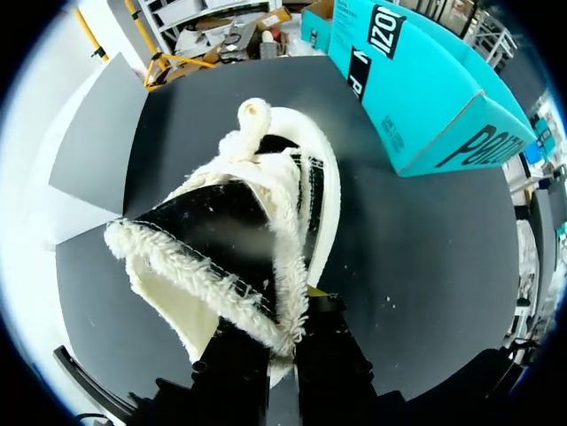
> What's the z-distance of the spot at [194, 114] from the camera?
Approx. 0.239 metres
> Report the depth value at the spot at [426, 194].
Approx. 0.193 metres
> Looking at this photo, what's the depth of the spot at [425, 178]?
Approx. 0.198 metres
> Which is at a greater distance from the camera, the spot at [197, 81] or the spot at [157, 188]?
The spot at [197, 81]
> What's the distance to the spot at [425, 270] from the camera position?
Approx. 0.168 metres
